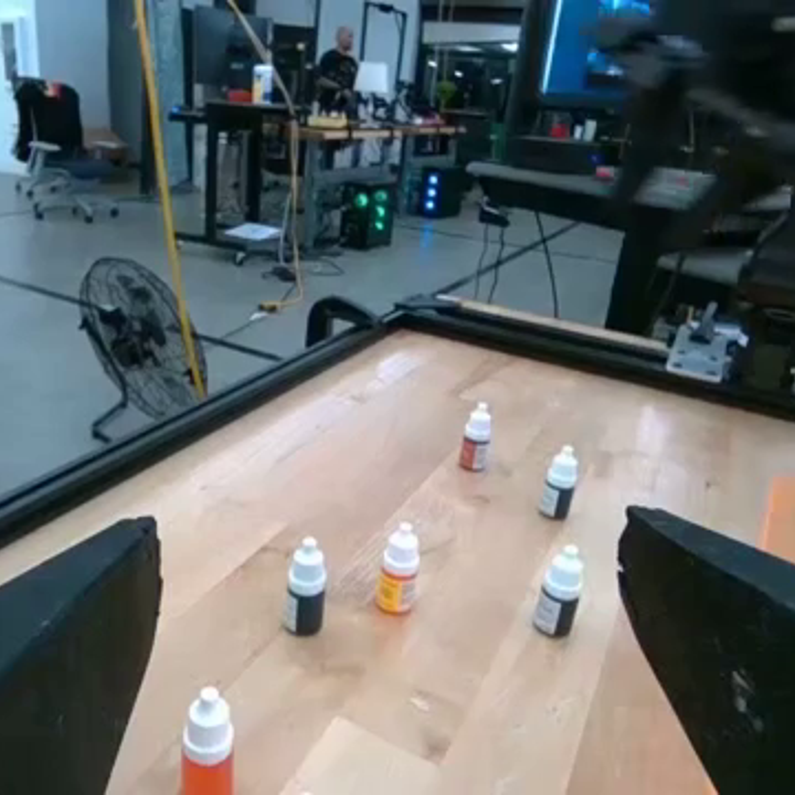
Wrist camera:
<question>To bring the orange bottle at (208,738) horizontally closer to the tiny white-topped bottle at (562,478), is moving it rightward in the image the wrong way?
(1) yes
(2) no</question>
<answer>(2)</answer>
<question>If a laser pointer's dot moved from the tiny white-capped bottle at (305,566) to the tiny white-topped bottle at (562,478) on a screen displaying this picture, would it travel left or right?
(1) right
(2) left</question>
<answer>(1)</answer>
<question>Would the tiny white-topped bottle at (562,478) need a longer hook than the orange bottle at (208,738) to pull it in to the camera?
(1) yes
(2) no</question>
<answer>(1)</answer>
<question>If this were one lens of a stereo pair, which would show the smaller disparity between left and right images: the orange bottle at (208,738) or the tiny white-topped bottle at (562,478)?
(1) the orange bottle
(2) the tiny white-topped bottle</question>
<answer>(2)</answer>
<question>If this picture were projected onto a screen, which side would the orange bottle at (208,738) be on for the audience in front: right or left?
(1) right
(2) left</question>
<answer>(2)</answer>
